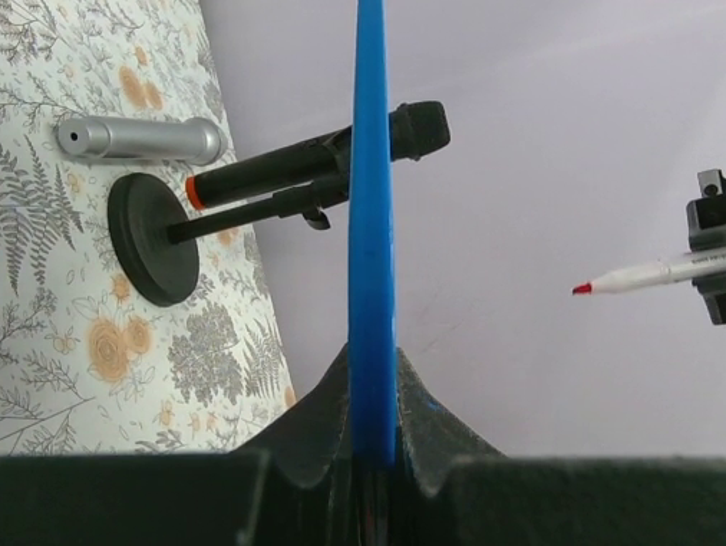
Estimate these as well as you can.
(1) which one closer to camera, the surface at (x=662, y=43) or the surface at (x=495, y=482)?
Solution: surface at (x=495, y=482)
(2) Taking depth into account, what's the distance between the surface at (x=662, y=43) and the surface at (x=273, y=46)? Answer in cm.
Solution: 53.1
(3) For the log: distance between the surface at (x=495, y=482) and the surface at (x=101, y=355)? Answer in cm.
Solution: 40.0
(4) Is the surface at (x=657, y=112) further away from the camera than the surface at (x=101, y=355)?
Solution: yes
